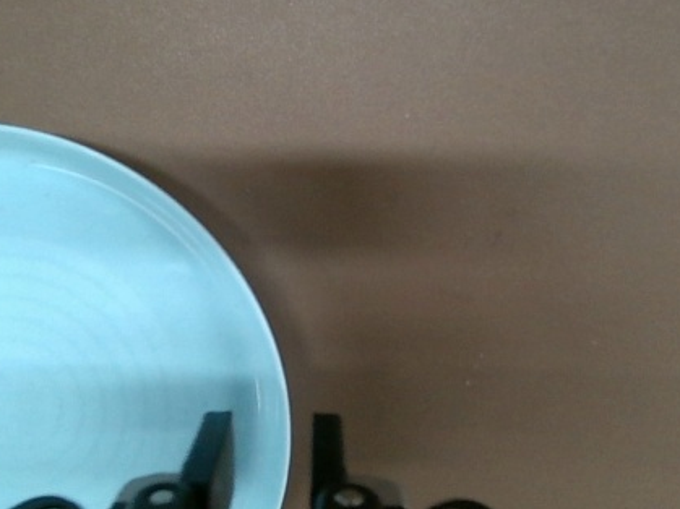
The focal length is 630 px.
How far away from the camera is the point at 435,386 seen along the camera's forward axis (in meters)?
0.213

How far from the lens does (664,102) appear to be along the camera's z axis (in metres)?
0.192

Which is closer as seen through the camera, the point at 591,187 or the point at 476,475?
the point at 591,187

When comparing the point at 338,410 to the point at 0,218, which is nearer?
the point at 0,218

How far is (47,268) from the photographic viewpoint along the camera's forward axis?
197 millimetres

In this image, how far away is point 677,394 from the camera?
21.6 centimetres

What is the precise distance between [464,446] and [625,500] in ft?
0.200

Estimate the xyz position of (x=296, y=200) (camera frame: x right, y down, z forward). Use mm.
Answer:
(-14, -17, 196)

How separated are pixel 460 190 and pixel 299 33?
0.225 ft

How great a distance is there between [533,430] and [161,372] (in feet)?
0.414

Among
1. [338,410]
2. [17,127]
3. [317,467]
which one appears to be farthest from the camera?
[338,410]

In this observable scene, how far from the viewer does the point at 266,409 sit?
0.201m

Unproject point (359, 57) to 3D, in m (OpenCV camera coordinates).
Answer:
(0.006, -0.059, 0.186)

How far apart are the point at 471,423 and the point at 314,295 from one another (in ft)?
0.229

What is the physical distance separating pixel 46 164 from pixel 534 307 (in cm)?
16.1

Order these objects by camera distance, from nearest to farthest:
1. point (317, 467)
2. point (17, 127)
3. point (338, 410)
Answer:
point (317, 467)
point (17, 127)
point (338, 410)

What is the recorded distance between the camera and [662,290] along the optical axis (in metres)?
0.207

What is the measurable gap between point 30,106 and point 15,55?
1.5 centimetres

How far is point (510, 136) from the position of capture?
0.633 ft

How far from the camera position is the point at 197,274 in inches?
7.77

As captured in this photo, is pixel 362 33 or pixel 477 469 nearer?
pixel 362 33

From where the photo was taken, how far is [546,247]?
0.202 metres

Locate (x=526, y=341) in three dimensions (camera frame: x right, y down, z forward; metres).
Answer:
(0.061, 0.028, 0.210)
